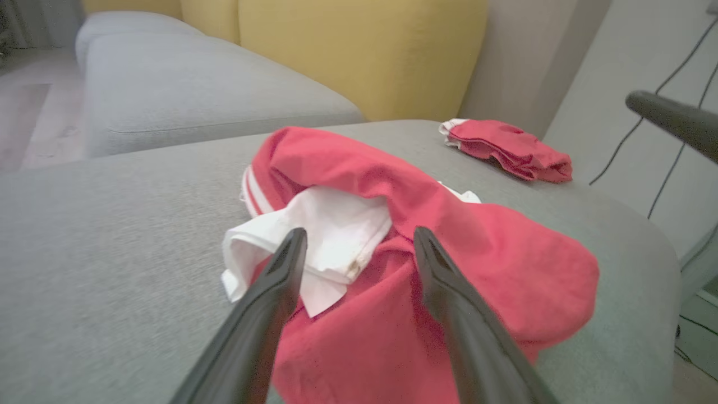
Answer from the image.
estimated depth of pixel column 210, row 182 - 0.24 m
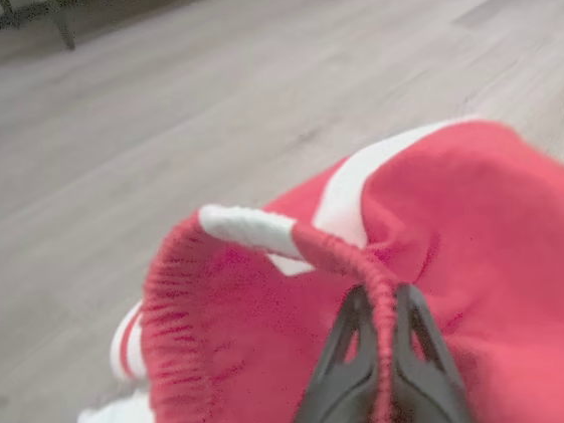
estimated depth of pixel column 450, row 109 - 1.06 m
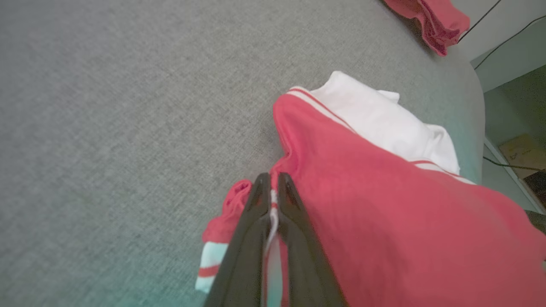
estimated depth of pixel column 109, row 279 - 0.08 m
